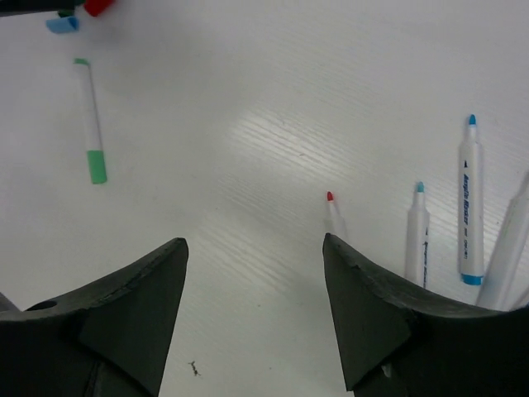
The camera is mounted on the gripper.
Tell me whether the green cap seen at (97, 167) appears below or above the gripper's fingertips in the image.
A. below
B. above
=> B
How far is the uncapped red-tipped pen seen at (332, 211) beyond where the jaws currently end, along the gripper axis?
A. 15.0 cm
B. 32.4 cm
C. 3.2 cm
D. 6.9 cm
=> D
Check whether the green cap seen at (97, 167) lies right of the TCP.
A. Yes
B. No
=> B
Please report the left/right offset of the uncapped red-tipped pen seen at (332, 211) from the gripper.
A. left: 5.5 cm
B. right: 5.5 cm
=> B
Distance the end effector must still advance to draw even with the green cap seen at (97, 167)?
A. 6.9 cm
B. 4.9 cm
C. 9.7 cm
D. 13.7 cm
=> D
